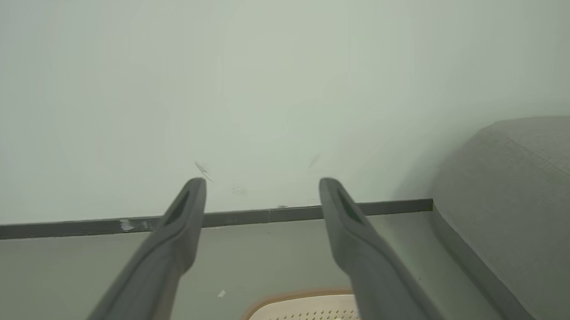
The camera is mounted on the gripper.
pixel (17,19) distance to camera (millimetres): 390
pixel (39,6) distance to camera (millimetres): 387
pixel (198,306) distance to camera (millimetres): 535
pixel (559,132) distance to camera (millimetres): 513
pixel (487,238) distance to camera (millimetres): 537
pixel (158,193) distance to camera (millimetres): 627
